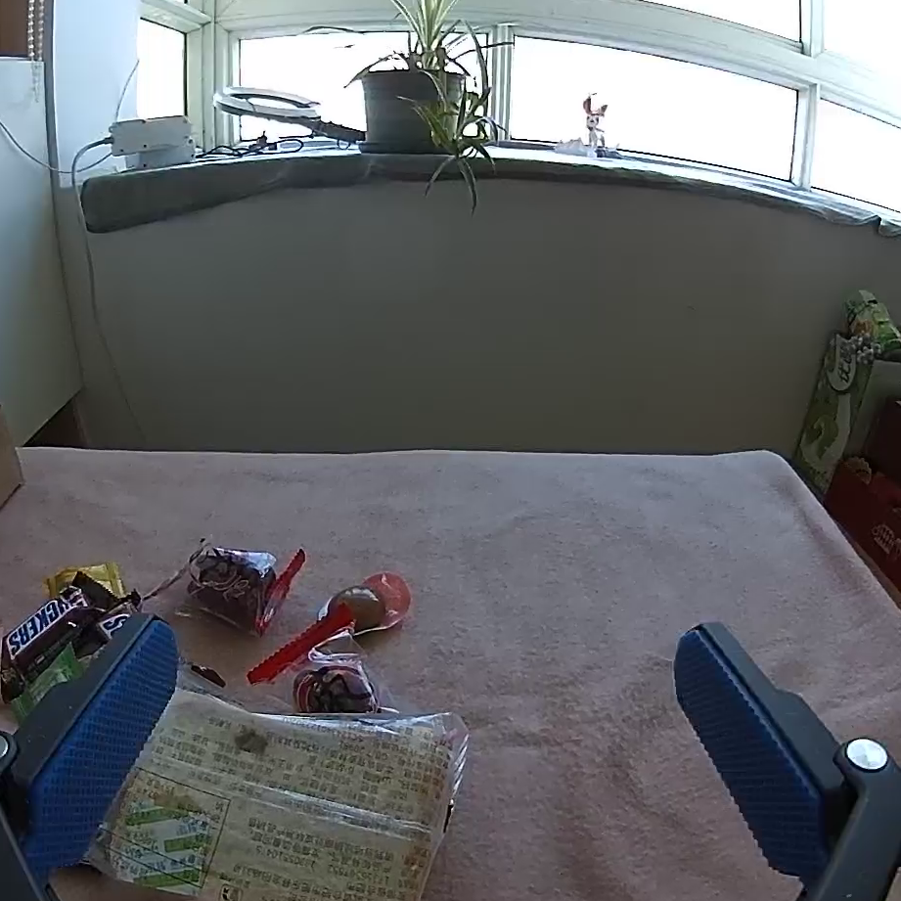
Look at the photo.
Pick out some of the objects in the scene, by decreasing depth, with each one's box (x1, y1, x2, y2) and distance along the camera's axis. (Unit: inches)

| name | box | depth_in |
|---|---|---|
| white power adapter | [110, 115, 196, 168] | 29.4 |
| plastic-wrapped food package | [185, 545, 305, 635] | 10.7 |
| brown Snickers bar | [0, 587, 99, 702] | 9.4 |
| green snack wrapper | [10, 644, 81, 721] | 9.0 |
| plastic-wrapped food package | [293, 633, 385, 715] | 8.9 |

